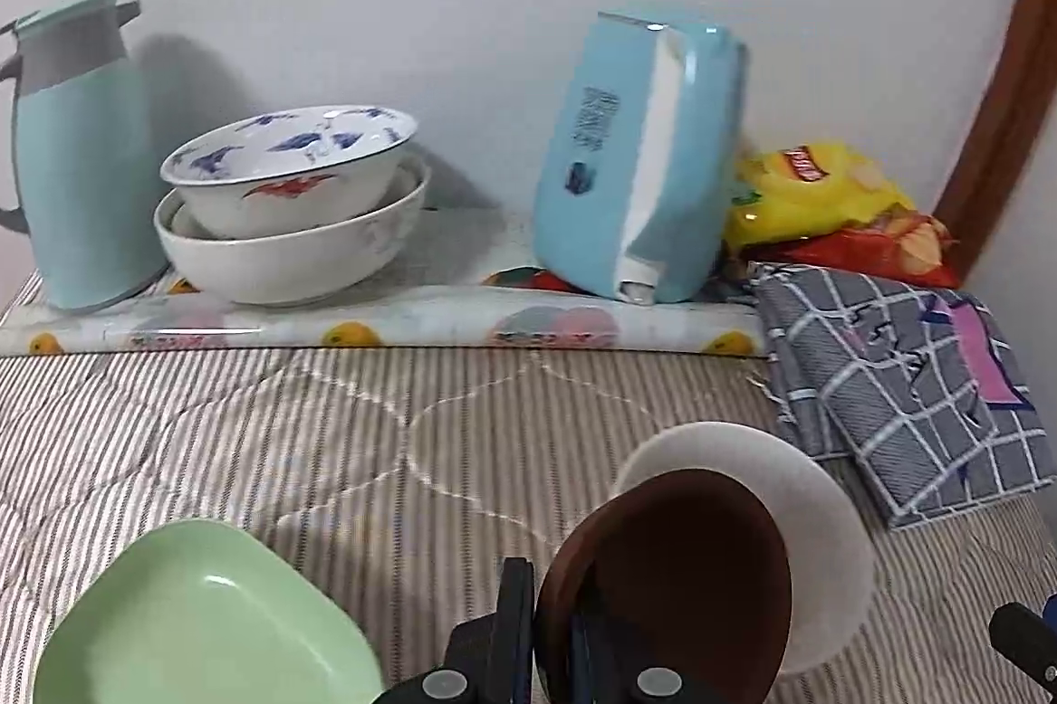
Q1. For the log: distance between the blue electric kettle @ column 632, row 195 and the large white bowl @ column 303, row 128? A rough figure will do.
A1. About 27 cm, straight-line.

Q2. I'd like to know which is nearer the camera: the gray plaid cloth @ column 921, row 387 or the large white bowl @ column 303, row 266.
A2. It looks like the large white bowl is nearer.

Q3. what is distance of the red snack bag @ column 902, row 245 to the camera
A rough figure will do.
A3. Its depth is about 36 cm.

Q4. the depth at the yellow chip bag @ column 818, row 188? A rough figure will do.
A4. Around 39 cm.

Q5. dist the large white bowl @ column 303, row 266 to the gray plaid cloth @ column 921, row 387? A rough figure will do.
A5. Close to 42 cm.

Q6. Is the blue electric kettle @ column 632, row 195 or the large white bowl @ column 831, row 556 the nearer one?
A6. Looks like the large white bowl.

